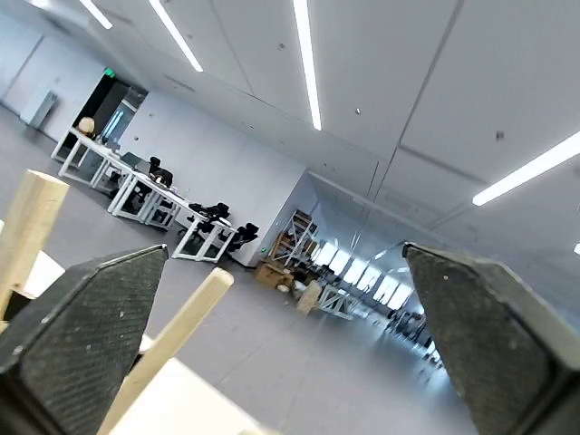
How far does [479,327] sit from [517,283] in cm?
1.3

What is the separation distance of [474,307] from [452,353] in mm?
19

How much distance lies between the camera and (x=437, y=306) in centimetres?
7.8

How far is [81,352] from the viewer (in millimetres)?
60

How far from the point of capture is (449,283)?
0.071m

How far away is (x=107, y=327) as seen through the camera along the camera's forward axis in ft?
0.227

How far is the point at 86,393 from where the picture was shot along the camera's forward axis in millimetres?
63

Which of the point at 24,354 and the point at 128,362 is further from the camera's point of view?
the point at 128,362

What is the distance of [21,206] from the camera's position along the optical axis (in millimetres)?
216

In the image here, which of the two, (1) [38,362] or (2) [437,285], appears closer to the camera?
(1) [38,362]

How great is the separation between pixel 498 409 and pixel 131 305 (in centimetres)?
9.8

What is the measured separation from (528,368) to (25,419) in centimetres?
9.9

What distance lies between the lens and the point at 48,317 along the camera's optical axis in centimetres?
5.1

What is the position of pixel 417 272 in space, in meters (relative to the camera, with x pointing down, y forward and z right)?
(0.012, 0.094, 0.045)

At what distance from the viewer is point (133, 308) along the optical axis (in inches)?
3.20

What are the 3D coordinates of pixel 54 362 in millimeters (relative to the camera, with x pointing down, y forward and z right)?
(24, 53, -44)

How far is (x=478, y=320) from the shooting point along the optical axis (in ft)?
0.211

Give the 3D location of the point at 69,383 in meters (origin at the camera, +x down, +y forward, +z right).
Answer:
(0.031, 0.057, -0.045)

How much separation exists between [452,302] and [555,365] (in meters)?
0.024

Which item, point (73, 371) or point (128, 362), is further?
point (128, 362)
